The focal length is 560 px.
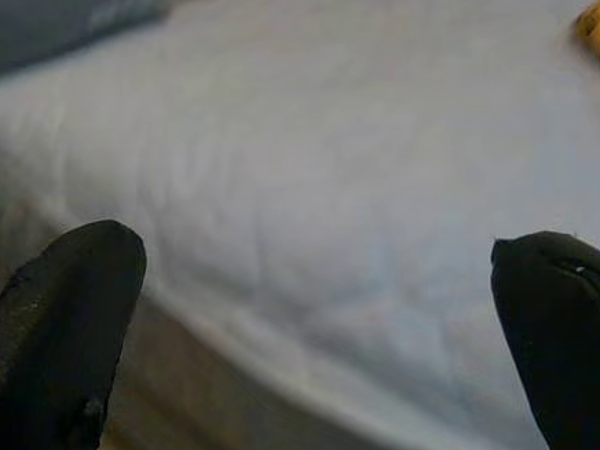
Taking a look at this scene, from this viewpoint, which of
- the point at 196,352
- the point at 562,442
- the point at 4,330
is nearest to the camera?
the point at 4,330

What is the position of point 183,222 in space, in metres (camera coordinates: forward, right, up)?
(0.508, -0.106, 0.002)

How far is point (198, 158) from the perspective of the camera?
0.560 m

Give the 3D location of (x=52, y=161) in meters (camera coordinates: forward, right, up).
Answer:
(0.651, -0.293, 0.075)

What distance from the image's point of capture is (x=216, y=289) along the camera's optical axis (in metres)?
0.467

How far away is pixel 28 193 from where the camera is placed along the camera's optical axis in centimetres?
67.4

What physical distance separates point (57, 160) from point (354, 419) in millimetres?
466

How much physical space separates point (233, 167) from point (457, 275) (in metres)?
0.242

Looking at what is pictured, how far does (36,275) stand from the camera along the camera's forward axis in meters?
0.074

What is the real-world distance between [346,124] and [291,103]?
84mm

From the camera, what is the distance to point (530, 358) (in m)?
0.092

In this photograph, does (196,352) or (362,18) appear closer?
(196,352)

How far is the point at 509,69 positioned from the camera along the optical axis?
640 mm

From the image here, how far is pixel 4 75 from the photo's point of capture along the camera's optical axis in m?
0.820

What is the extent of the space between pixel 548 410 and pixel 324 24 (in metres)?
0.852

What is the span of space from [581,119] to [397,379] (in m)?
0.318

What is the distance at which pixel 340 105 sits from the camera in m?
0.615

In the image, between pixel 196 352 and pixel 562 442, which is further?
pixel 196 352

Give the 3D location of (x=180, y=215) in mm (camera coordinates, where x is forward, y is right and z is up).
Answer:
(515, -109, 9)

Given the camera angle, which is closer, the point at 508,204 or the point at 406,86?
the point at 508,204

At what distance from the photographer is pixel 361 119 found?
582 mm

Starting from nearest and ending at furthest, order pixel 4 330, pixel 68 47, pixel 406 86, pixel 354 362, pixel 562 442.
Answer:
pixel 4 330 < pixel 562 442 < pixel 354 362 < pixel 406 86 < pixel 68 47
